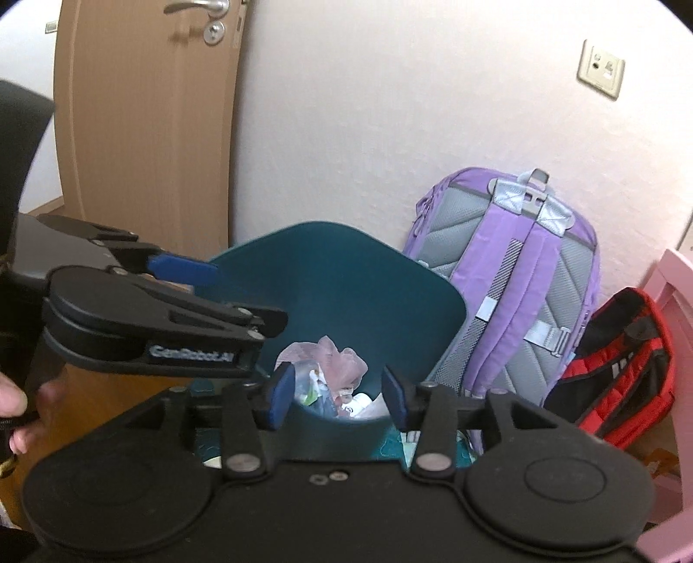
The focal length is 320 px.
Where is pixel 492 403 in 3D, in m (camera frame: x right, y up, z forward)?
(0.042, -0.031, 0.081)

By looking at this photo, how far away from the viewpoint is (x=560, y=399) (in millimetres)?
425

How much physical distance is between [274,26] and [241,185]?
41.7cm

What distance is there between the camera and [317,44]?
19.69 inches

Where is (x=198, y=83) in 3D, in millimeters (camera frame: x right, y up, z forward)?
(-309, 454, 531)

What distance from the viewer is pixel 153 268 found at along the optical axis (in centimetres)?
17.3

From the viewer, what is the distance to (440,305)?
34.1 cm

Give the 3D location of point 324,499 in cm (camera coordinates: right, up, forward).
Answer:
(-0.3, -3.5, 4.8)

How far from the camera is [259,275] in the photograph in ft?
1.154

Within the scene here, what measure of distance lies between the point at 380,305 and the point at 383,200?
30.5cm

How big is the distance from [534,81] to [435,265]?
368 millimetres

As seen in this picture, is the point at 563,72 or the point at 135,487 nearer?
the point at 135,487

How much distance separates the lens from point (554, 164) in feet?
1.405

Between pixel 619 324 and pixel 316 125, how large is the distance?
69.0cm

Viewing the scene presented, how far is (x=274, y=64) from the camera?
1.830ft

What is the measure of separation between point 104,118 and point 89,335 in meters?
0.942

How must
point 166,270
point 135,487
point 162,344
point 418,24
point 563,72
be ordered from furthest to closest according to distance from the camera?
1. point 418,24
2. point 563,72
3. point 166,270
4. point 162,344
5. point 135,487

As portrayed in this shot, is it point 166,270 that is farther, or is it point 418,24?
point 418,24

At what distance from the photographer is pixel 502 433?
66 mm

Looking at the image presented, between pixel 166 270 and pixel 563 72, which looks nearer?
pixel 166 270

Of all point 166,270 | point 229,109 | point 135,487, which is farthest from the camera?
point 229,109

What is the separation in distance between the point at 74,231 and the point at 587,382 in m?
0.648

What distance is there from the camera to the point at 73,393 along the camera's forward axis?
0.722 m
